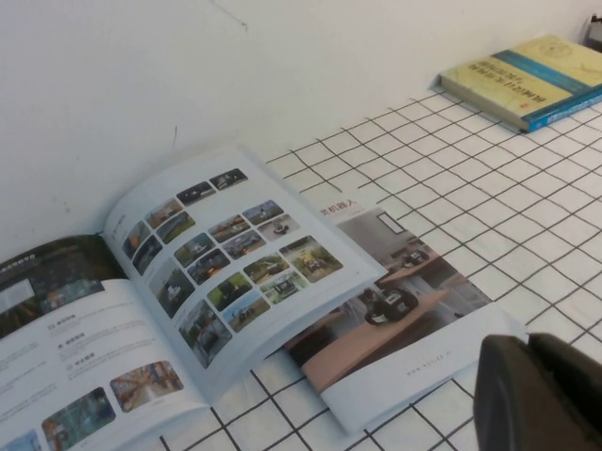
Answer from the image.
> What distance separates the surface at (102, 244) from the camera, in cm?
Estimated at 66.5 cm.
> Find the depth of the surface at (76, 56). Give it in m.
I'd estimate 0.548 m.
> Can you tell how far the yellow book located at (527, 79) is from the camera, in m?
I'd estimate 0.866 m.
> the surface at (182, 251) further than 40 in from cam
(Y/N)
N.
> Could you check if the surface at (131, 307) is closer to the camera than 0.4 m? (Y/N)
N.
